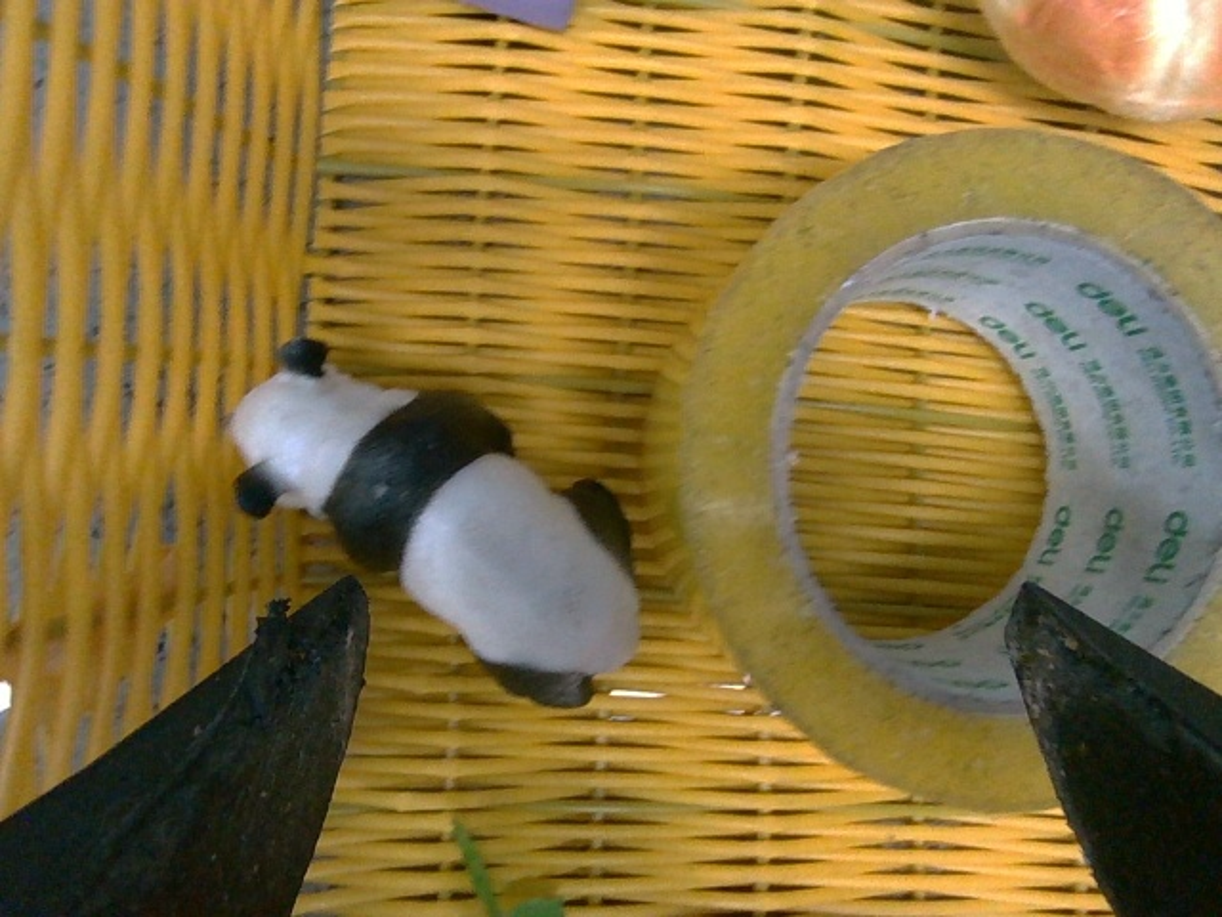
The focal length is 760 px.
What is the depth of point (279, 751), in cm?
7.8
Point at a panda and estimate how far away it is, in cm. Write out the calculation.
Position in the image: (422, 488)
Endpoints: (258, 386), (637, 644)
Size in the image = √((637 − 258)² + (644 − 386)²) = 458 px
True size ≈ 7.7 cm
Distance = focal length × true size ÷ size in the image = 760 × 7.7 ÷ 458 = 12.8 cm
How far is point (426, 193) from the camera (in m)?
0.164
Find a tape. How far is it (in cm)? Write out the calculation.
Position in the image: (1045, 239)
Endpoints: (934, 138), (934, 799)
Size in the image = 799 − 138 = 661 px
True size ≈ 10.5 cm
Distance = focal length × true size ÷ size in the image = 760 × 10.5 ÷ 661 = 12.1 cm
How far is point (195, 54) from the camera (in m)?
0.134
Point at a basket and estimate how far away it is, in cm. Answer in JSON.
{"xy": [510, 211], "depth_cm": 16.4}
